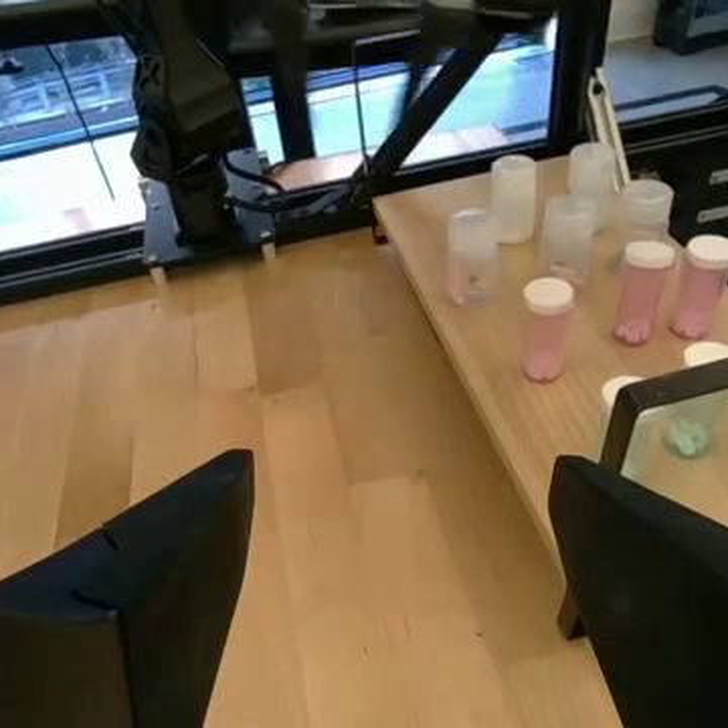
Prompt: Which direction, right or left, do you sweep the small round bottle @ 549,292 to get it closer to the gripper, as the camera sees it?
Response: Left.

Prompt: Would someone who claims the translucent bottle @ 648,255 lies right of the image centre be mistaken?
Response: No.

Prompt: To blur out the translucent bottle @ 648,255 for privacy, which half of the image can stay sharp, right or left?
Response: Left.

Prompt: To put the small round bottle @ 549,292 dead centre, is aiming the camera a bit more to the left the correct fix?
Response: No.

